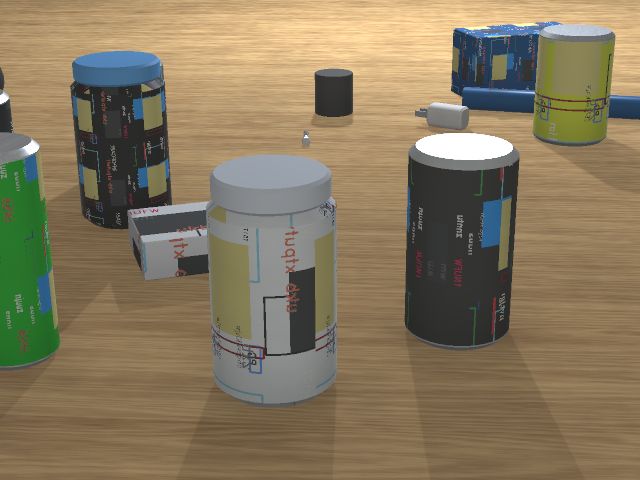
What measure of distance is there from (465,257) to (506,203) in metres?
0.040

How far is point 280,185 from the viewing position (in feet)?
1.825

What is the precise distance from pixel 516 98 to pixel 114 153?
52.1 centimetres

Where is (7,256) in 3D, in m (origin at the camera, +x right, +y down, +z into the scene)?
(-0.178, 0.009, 0.613)

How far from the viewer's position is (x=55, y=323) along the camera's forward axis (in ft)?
2.142

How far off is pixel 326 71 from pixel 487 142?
0.570 m

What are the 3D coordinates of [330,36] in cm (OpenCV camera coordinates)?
(1.6, -31.0, 164.0)

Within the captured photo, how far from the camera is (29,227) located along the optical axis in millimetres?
616

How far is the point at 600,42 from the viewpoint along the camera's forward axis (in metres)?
1.037

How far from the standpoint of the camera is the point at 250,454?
1.819 feet

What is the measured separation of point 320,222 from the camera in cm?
56.6

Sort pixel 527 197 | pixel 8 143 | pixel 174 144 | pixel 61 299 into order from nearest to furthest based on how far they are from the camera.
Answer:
1. pixel 8 143
2. pixel 61 299
3. pixel 527 197
4. pixel 174 144

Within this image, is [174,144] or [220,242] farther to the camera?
[174,144]

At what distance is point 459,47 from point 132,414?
78.9 centimetres

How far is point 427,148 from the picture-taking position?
0.640m

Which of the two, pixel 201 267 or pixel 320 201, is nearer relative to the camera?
pixel 320 201

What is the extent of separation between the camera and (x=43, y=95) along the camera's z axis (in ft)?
4.248
